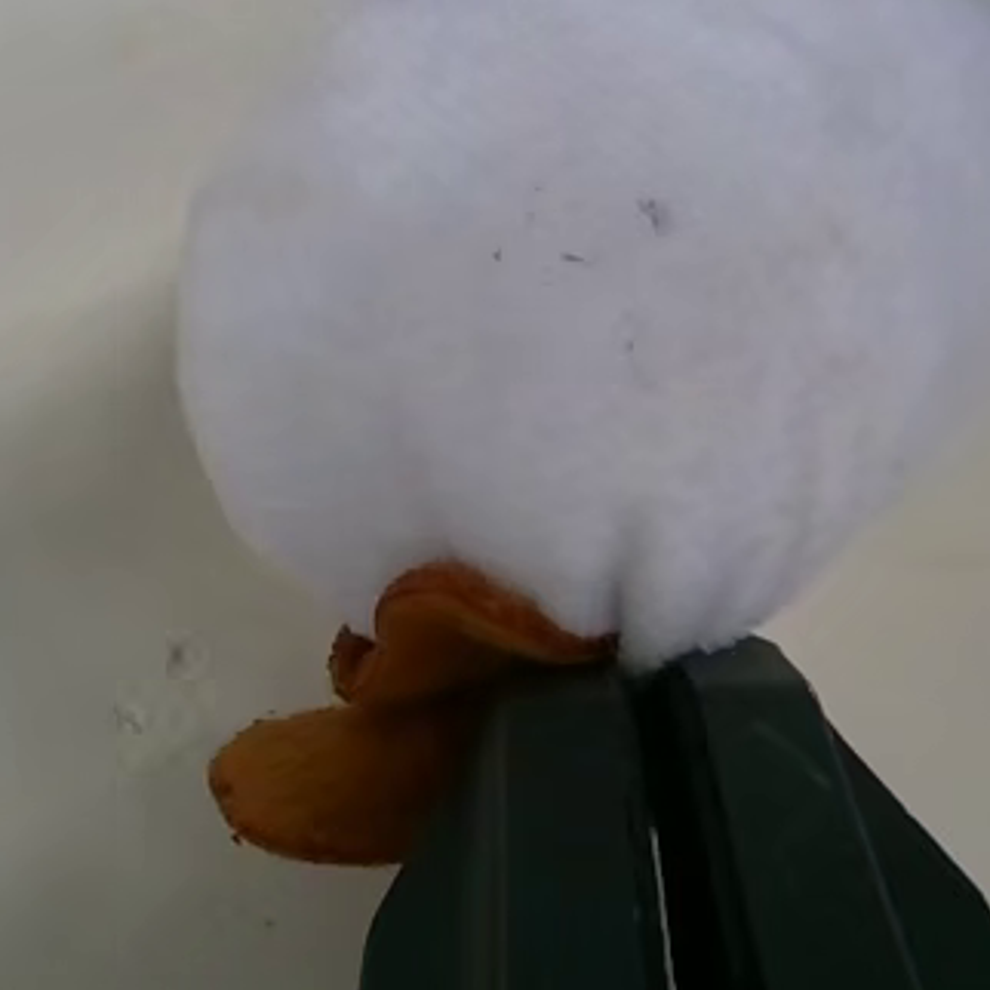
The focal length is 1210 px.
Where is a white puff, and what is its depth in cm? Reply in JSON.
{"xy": [619, 290], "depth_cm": 8.1}
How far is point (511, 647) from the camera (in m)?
0.078
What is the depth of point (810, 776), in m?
0.069
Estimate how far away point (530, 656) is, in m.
0.078
